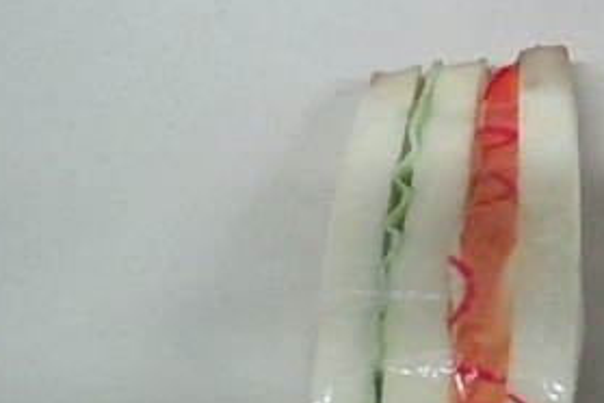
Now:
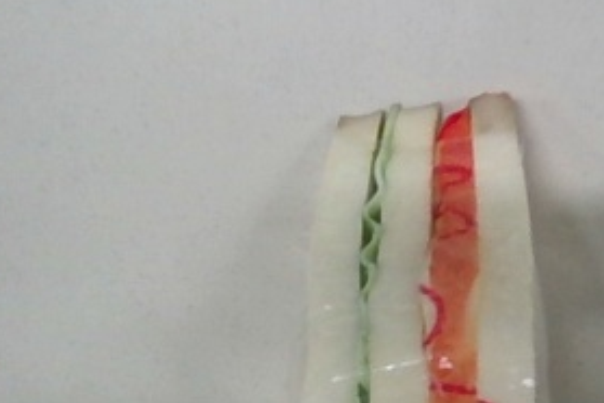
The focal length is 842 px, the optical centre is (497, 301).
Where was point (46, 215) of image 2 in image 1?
[73, 199]
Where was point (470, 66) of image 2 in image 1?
[520, 35]
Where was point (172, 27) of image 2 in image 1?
out of view
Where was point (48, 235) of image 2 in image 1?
[76, 219]
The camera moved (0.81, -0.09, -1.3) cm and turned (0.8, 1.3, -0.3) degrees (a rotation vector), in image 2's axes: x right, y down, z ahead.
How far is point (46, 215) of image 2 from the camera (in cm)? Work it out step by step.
Match in image 1: (73, 199)
Lens distortion: small
Corrected for the turn = (73, 199) rotated by (-0.8, -1.3, 0.3) degrees = (50, 207)
Shift in y = 207 - 215 = -8 px, too small to triangulate
Estimated depth ≈ 22.7 cm
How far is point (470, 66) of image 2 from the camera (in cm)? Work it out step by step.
Match in image 1: (520, 35)
Lens distortion: small
Corrected for the turn = (520, 35) rotated by (-0.8, -1.3, 0.3) degrees = (502, 48)
Shift in x = 502 - 470 = 32 px
Pixels from centre = 502 - 497 = 5 px
Depth = (focal length · move right - pixels from centre · move ahead) / shift = (842 · 0.81 - 5 · (-1.3)) / 32 = (682.02 - (-6.5)) / 32 = 688.52 / 32 = 21.5 cm
